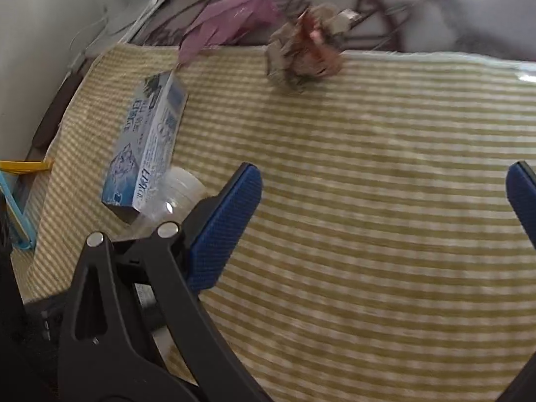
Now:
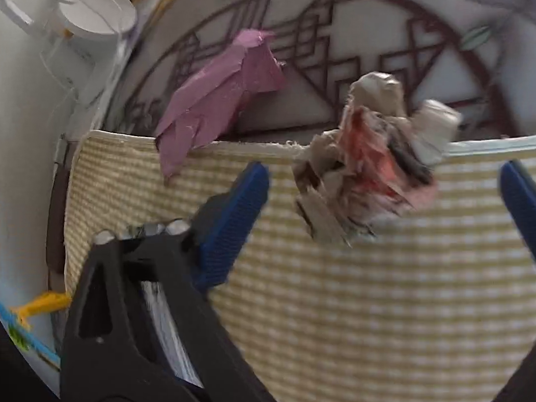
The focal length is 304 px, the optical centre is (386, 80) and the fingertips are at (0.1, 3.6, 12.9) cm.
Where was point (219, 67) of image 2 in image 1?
out of view
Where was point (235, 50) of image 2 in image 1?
out of view
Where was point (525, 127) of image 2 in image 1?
[408, 51]
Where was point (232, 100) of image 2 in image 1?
[241, 18]
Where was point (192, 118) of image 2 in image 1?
[213, 24]
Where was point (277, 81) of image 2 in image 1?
[272, 17]
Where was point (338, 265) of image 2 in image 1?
[275, 104]
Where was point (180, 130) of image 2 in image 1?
[202, 30]
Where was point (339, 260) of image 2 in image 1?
[277, 102]
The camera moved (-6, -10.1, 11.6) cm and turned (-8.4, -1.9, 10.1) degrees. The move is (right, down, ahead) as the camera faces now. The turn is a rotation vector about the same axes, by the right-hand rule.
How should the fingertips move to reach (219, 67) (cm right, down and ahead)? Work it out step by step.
In image 1: out of view, so can't triangulate
Depth by eye: about 18.3 cm
Right of the camera: about -11.3 cm
Down from the camera: about -0.9 cm
Offset = (right, down, depth) - fingertips = (-11.3, -0.9, 18.3) - (0.1, 3.6, 12.9) = (-11.4, -4.5, 5.4) cm
Between the fingers? no
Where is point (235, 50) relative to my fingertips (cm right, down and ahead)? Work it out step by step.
In image 1: out of view, so can't triangulate
Depth by eye: about 18.8 cm
Right of the camera: about -10.3 cm
Down from the camera: about -2.0 cm
Offset = (right, down, depth) - fingertips = (-10.3, -2.0, 18.8) - (0.1, 3.6, 12.9) = (-10.4, -5.6, 5.9) cm
Between the fingers? no
